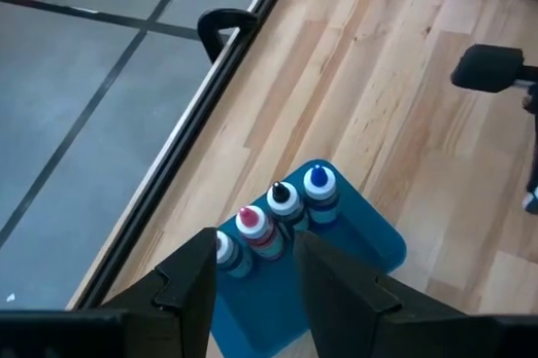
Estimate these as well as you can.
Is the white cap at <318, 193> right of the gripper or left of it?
Right
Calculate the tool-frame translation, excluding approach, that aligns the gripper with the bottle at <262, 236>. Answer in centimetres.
Right by 1.8 cm, down by 9.4 cm
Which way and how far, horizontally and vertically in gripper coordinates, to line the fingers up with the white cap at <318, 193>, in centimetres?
Right by 6.7 cm, down by 5.0 cm
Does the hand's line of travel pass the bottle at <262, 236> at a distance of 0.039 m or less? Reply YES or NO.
NO
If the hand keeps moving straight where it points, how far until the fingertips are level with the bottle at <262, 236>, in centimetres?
18.4 cm
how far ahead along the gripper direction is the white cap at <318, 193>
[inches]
7.2 in
